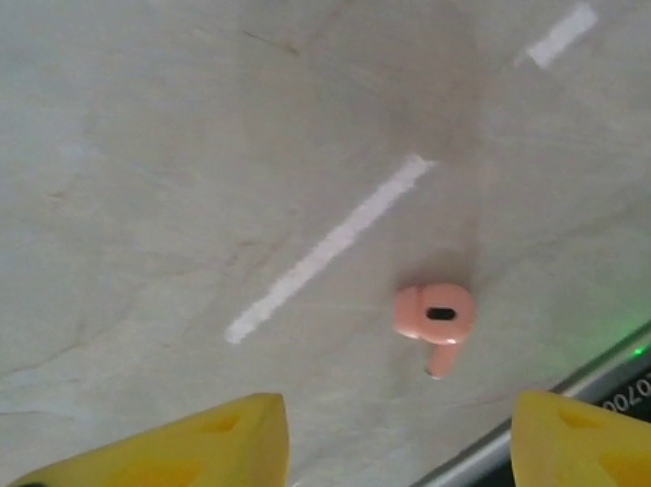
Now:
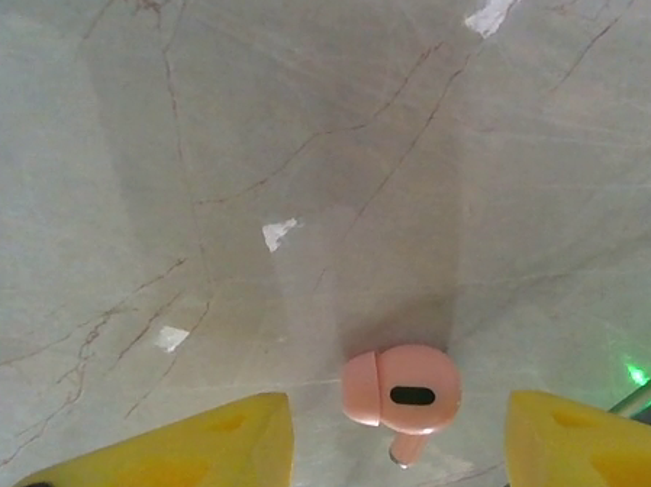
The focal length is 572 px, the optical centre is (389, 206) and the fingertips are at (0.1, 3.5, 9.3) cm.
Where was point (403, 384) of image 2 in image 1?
[435, 306]
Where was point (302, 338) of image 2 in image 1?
[367, 274]
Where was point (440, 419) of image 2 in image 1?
[460, 332]
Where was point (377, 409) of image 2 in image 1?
[417, 326]
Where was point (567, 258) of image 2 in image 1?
[558, 229]
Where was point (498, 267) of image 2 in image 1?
[507, 231]
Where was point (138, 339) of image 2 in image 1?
[260, 264]
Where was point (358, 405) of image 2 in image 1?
[404, 322]
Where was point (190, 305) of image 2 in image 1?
[296, 241]
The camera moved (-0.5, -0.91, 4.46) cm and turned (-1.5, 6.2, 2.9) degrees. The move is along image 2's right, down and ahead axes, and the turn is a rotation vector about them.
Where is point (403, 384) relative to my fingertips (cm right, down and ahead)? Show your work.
In image 1: (435, 306)
Lens distortion: small
Without the rotation = (435, 306) rotated by (1.5, -6.2, -2.9) degrees = (378, 289)
Parallax in y = 289 - 384 = -95 px
Pixels from centre = 289 - 206 = 83 px
Depth = (focal length * move down - pixels from centre * move ahead) / parallax = (572 * (-0.91) - 83 * 4.46) / (-95) = (-520.52 - 370.18) / (-95) = -890.7 / (-95) = 9.4 cm
Right of the camera = (x - centre x) * depth / focal length = (403 - 389) * 9.4 / 572 = 0.2 cm
Down from the camera = (y - centre y) * depth / focal length = (384 - 206) * 9.4 / 572 = 2.9 cm
Offset = (right, down, depth) - fingertips = (0.2, 2.9, 9.4) - (0.1, 3.5, 9.3) = (0.1, -0.6, 0.1) cm
Between the fingers? yes
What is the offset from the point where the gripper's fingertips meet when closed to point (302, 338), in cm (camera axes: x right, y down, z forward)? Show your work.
In image 1: (367, 274)
Lens distortion: small
Without the rotation = (367, 274) rotated by (1.5, -6.2, -2.9) degrees = (308, 262)
Parallax in y = 262 - 338 = -76 px
Pixels from centre = 262 - 206 = 56 px
Depth = (focal length * move down - pixels from centre * move ahead) / parallax = (572 * (-0.91) - 56 * 4.46) / (-76) = (-520.52 - 249.76) / (-76) = -770.28 / (-76) = 10.1 cm
Right of the camera = (x - centre x) * depth / focal length = (302 - 389) * 10.1 / 572 = -1.5 cm
Down from the camera = (y - centre y) * depth / focal length = (338 - 206) * 10.1 / 572 = 2.3 cm
Offset = (right, down, depth) - fingertips = (-1.5, 2.3, 10.1) - (0.1, 3.5, 9.3) = (-1.6, -1.2, 0.8) cm
Between the fingers? maybe
